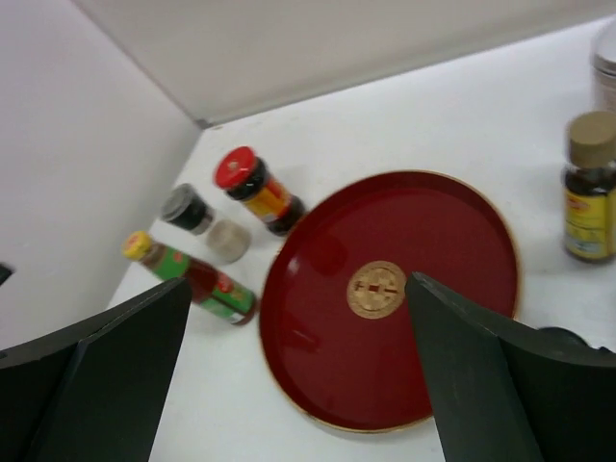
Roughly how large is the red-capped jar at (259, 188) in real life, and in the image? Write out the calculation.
True span ≈ 13.3 cm
Edge pixels: (223, 158), (297, 221)
Apparent span = √((297 - 223)² + (221 - 158)²) = 97 px
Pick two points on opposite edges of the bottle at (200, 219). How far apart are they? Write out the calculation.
True span ≈ 13.8 cm
Edge pixels: (169, 197), (244, 252)
Apparent span = √((244 - 169)² + (252 - 197)²) = 93 px
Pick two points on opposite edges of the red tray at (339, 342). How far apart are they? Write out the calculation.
True span ≈ 29.7 cm
Edge pixels: (294, 403), (471, 190)
Apparent span = √((471 - 294)² + (403 - 190)²) = 277 px
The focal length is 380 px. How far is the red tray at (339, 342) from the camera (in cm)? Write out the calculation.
Distance = focal length × true span / apparent span = 380 × 29.7 / 277 = 40.7 cm
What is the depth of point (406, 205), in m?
0.47
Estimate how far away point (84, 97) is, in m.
0.77
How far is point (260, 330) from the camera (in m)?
0.46
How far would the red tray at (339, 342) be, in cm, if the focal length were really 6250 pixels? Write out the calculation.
Distance = focal length × true span / apparent span = 6250 × 29.7 / 277 = 670.1 cm
